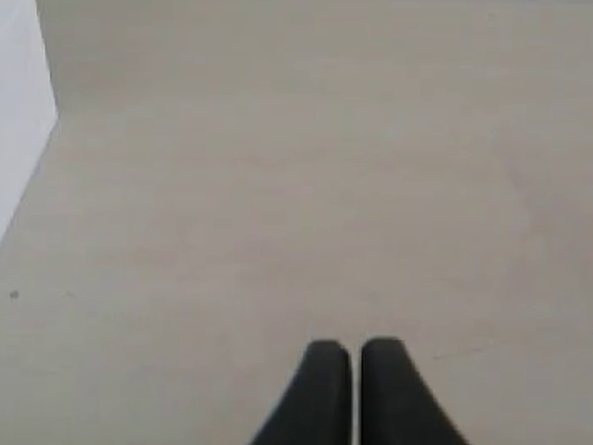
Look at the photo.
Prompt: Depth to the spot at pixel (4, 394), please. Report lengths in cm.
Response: 34.1 centimetres

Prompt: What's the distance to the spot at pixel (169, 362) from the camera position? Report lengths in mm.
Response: 352 millimetres

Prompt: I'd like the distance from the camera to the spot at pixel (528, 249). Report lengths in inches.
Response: 16.1 inches

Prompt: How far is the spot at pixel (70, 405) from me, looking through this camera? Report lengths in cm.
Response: 33.6 centimetres

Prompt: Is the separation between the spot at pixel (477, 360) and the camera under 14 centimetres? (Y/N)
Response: N

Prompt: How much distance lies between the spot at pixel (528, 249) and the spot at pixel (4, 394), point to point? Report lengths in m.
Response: 0.247 metres

